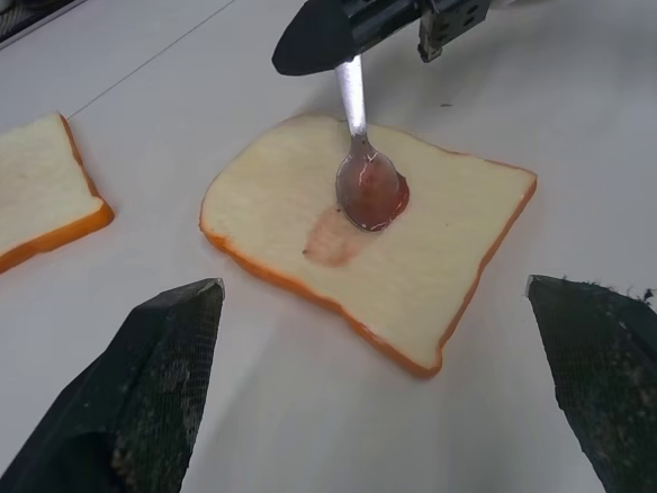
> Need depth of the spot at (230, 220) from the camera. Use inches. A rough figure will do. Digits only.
8
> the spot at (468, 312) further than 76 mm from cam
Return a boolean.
True
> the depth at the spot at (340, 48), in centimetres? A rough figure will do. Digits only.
19
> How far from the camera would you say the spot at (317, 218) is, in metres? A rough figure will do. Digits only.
0.20
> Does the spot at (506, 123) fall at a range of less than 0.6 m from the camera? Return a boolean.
True
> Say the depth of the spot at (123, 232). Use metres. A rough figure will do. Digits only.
0.23
